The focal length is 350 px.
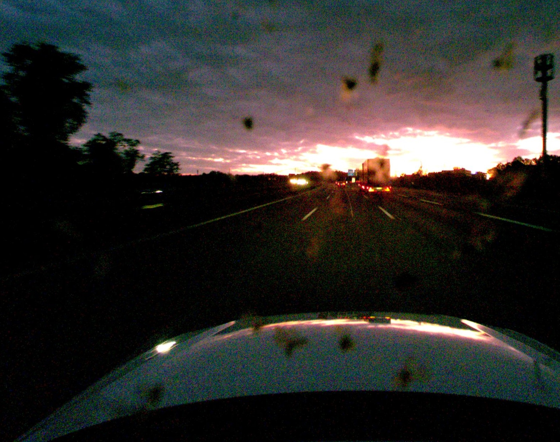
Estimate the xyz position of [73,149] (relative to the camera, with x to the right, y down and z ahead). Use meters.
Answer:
(-39.28, -14.11, 74.62)

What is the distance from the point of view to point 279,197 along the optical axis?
35121 mm

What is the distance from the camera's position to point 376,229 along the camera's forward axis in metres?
10.9

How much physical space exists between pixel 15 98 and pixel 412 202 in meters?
70.2

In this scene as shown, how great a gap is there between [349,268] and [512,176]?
41581 mm

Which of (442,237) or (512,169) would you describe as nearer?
(442,237)

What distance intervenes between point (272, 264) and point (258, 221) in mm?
7874

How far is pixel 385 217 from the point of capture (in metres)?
13.7

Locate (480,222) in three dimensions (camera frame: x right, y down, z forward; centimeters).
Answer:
(670, 13, 1074)

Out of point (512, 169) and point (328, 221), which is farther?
point (512, 169)

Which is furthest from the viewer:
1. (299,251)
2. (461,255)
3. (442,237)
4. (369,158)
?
(369,158)

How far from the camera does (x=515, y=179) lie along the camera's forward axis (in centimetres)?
3645

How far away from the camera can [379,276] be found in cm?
541

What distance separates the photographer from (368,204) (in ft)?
71.5

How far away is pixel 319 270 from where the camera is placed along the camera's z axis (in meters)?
6.08

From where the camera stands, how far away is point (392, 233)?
384 inches

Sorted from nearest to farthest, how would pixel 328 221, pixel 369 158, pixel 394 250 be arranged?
pixel 394 250
pixel 328 221
pixel 369 158

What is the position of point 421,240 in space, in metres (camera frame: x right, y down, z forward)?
(3.50, 0.51, 8.25)

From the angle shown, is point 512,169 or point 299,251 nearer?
point 299,251

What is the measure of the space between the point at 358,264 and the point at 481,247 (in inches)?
118

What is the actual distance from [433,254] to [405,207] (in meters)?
12.1

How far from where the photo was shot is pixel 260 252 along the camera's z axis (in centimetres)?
798

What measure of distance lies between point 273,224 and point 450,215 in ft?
23.9
